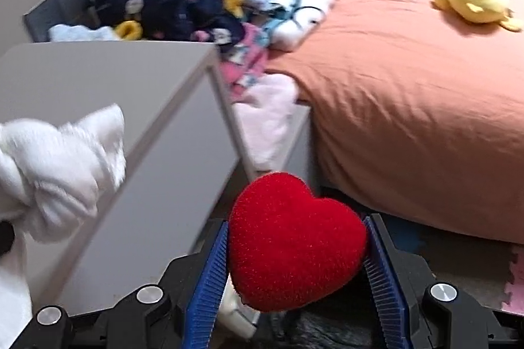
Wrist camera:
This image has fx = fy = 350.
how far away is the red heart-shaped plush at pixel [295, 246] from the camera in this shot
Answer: approx. 10.4 cm
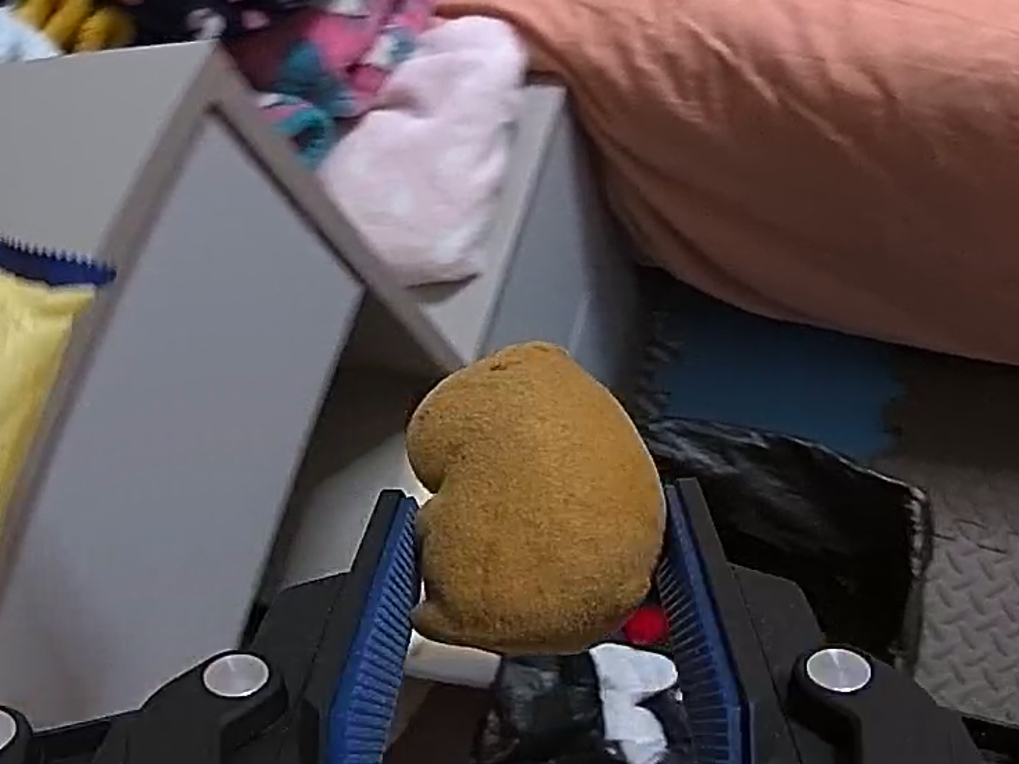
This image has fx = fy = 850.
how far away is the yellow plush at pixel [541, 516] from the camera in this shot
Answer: approx. 10.5 cm
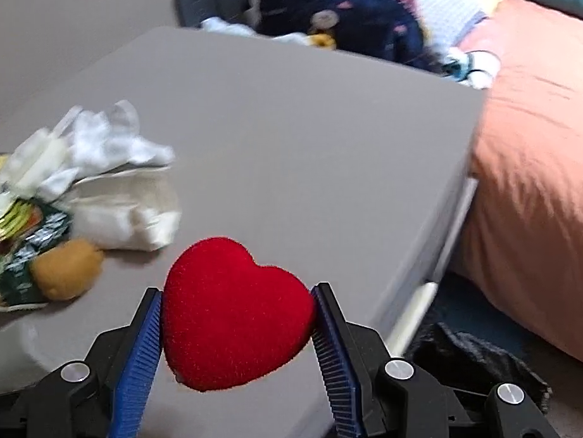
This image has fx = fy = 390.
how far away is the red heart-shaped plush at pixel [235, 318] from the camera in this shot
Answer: approx. 10.5 cm
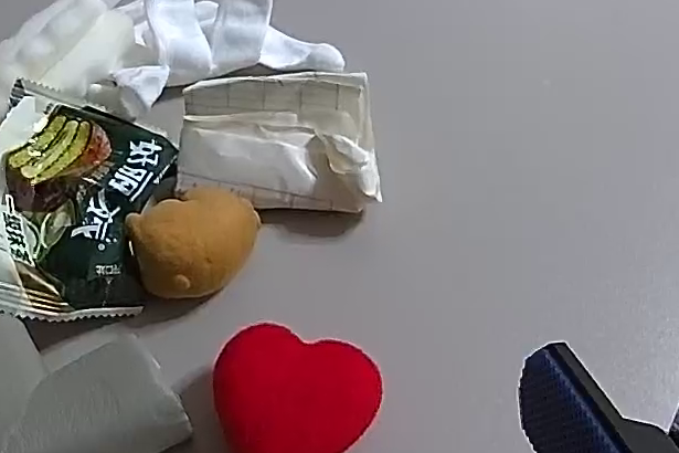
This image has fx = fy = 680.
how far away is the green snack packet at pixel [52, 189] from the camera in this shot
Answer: approx. 24.3 cm
